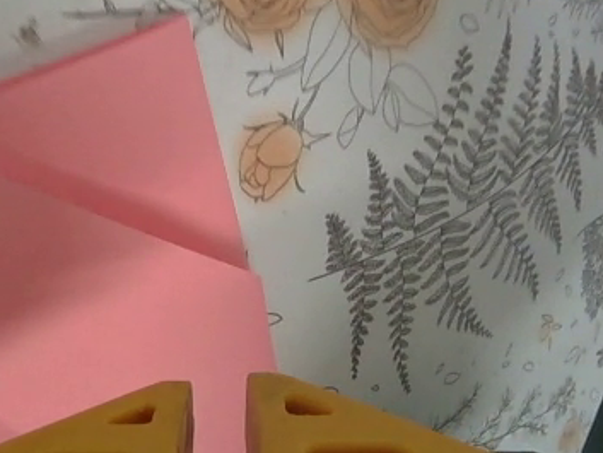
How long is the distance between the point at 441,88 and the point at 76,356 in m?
0.118

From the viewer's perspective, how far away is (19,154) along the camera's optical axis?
4.16 inches

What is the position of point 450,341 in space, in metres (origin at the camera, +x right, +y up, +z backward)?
(0.045, -0.035, -0.219)

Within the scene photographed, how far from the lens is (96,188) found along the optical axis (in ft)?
0.387

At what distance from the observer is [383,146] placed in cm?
17.3

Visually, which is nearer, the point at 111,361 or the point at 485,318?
the point at 111,361

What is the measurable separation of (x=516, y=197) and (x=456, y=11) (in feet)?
0.237

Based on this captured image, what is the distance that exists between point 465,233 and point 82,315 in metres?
0.127

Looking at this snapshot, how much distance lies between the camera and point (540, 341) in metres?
0.265

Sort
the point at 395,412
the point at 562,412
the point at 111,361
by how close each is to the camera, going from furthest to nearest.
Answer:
the point at 562,412
the point at 395,412
the point at 111,361

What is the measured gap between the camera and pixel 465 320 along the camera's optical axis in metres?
0.223

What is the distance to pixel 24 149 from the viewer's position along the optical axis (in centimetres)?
10.6

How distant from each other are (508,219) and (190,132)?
132mm

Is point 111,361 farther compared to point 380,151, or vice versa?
point 380,151

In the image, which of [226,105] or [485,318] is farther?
[485,318]

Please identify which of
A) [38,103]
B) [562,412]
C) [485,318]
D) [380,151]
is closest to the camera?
[38,103]

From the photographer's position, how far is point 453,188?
20.0 centimetres

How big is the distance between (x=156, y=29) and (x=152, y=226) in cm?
3.8

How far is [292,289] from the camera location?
0.532 feet

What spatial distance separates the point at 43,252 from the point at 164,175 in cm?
2.8

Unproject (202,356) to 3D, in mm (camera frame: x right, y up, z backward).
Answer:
(-21, -28, -146)

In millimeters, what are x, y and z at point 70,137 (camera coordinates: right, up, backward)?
(-40, 15, -112)

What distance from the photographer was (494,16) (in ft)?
0.639
